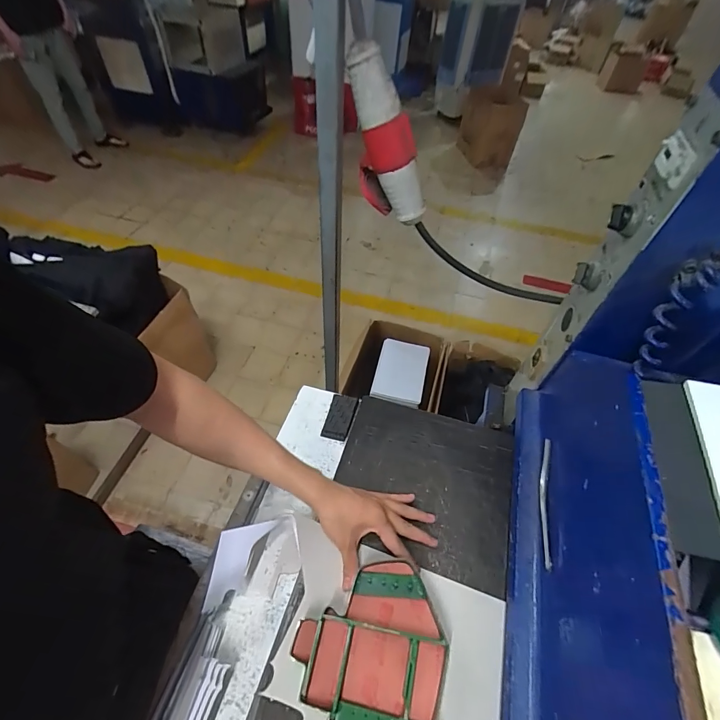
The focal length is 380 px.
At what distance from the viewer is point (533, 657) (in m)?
0.356

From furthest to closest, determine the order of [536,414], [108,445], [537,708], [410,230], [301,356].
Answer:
[410,230] > [301,356] > [108,445] > [536,414] > [537,708]

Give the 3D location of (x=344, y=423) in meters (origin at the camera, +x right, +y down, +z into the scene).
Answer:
(-0.026, 0.109, 0.654)

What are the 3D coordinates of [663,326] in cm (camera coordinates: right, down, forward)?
(32.6, -3.6, 40.6)

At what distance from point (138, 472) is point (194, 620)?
4.134ft

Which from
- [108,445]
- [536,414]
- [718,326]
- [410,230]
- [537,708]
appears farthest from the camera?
[410,230]

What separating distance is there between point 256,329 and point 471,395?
4.002 feet

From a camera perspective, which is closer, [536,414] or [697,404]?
[697,404]

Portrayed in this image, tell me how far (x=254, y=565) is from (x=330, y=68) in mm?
643

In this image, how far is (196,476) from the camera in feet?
5.178

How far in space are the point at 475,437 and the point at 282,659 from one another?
0.408 metres

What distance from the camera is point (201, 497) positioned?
1.541m

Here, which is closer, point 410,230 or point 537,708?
point 537,708

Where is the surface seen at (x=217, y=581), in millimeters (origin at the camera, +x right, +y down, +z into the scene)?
(-173, 267, 457)

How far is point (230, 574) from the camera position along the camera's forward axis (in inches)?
18.48

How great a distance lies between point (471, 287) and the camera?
2335 millimetres

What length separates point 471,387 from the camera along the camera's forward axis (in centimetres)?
163.3

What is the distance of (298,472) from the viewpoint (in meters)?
0.491

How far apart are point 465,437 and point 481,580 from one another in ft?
0.688

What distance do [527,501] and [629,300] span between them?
25.6 cm

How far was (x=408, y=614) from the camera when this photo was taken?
454 millimetres

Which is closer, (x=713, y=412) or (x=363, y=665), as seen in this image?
(x=713, y=412)

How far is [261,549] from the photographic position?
54.3 centimetres
